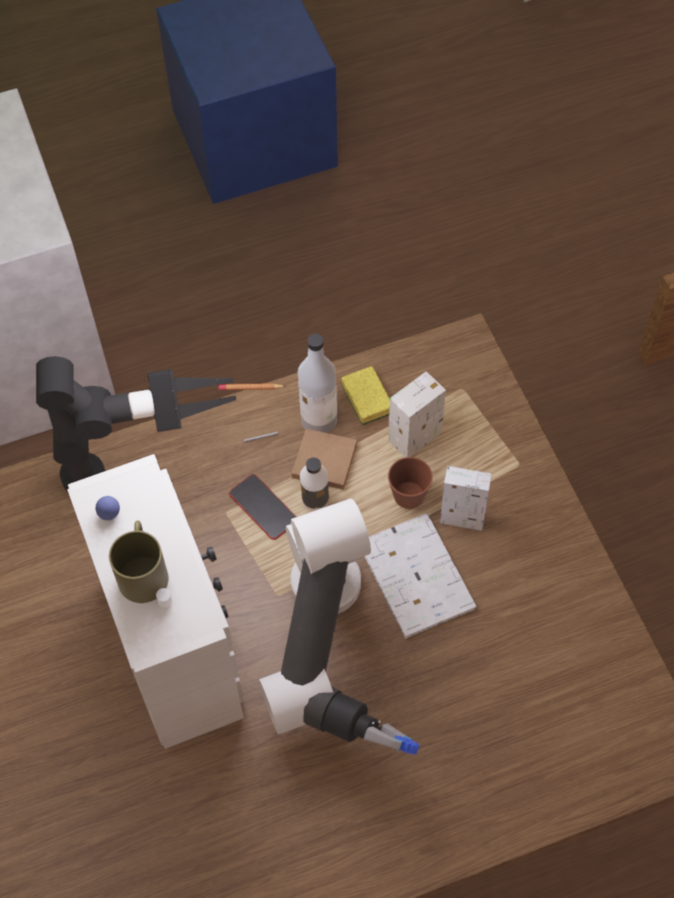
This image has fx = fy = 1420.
- the camera and the ball at column 107, row 508 more than 1 m apart?
- Yes
- I want to know how far the book at column 418, row 576 is from the camera. Reply in plain English.
- From the lens, the book at column 418, row 576 is about 2.79 m away.
- What distance is the bottle at column 318, row 388 from the camera at? Reply in plain English.
- The bottle at column 318, row 388 appears at a camera distance of 2.81 m.
